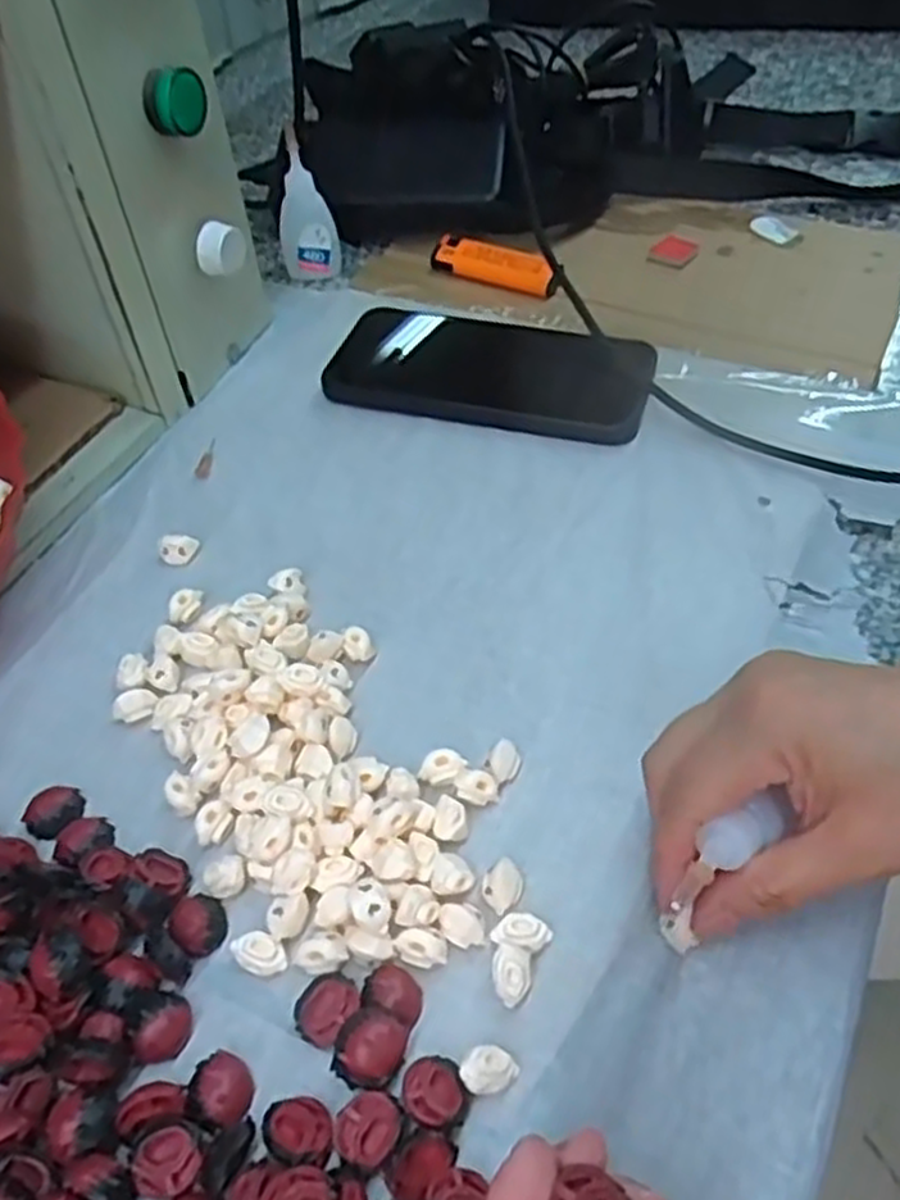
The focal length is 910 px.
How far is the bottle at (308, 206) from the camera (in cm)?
55.0
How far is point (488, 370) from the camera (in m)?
0.47
